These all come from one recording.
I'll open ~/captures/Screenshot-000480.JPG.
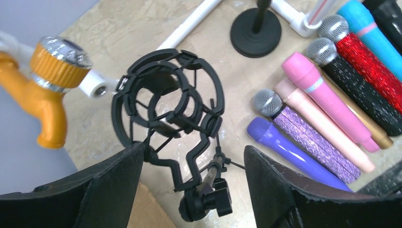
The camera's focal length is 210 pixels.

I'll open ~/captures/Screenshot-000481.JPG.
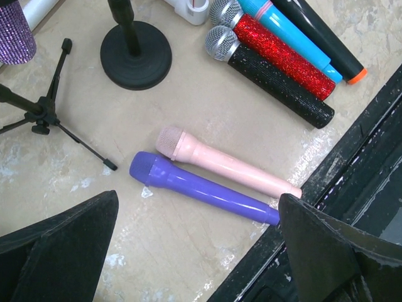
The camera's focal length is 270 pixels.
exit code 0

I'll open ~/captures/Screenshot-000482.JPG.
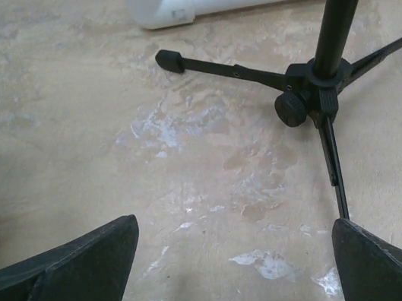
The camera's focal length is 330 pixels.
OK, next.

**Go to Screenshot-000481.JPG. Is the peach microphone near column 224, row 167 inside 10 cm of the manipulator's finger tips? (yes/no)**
No.

